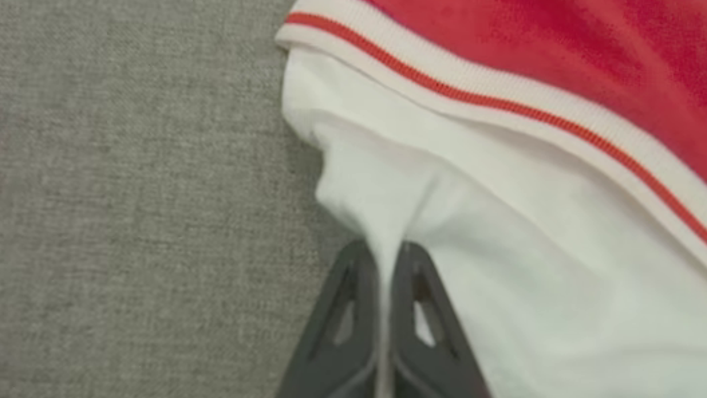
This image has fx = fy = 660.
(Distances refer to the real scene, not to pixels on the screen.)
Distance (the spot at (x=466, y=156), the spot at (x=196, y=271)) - 6.7 centimeters
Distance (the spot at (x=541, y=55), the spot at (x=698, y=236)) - 5.7 centimeters
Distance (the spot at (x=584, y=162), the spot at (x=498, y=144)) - 2.1 centimeters
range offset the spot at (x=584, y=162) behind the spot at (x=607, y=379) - 2.3 centimeters
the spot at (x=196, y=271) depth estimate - 13.8 centimeters
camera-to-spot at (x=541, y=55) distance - 16.2 centimeters
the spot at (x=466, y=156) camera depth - 15.4 centimeters
